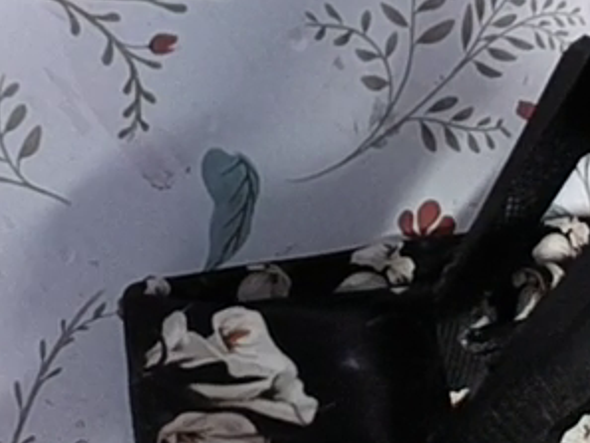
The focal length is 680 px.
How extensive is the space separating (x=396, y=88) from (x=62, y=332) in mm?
97

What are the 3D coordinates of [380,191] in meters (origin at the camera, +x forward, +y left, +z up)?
(0.160, -0.020, 0.007)

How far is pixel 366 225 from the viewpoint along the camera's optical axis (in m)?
0.158

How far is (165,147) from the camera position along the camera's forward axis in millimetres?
144

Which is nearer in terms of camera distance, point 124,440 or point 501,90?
point 124,440

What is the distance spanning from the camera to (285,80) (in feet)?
0.505

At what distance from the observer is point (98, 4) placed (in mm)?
141

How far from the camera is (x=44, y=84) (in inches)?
5.37

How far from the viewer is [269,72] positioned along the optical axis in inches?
6.03

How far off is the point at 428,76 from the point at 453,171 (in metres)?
0.025

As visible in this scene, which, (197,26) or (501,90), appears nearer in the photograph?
(197,26)

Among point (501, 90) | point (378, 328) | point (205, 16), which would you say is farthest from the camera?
point (501, 90)

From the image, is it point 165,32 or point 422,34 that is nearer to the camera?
point 165,32

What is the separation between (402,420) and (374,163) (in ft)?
0.246

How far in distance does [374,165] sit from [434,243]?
0.024 meters

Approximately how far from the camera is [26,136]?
0.135 metres

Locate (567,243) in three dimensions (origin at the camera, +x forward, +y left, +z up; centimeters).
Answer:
(17.0, -7.2, -0.7)

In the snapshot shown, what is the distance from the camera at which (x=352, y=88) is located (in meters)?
0.160

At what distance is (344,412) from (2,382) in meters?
0.075

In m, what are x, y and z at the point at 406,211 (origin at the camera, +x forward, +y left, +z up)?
(0.162, -0.027, 0.002)

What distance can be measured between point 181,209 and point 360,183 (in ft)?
0.139

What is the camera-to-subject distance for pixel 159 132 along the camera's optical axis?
14.4 centimetres

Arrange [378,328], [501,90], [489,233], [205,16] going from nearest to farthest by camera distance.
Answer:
1. [378,328]
2. [489,233]
3. [205,16]
4. [501,90]
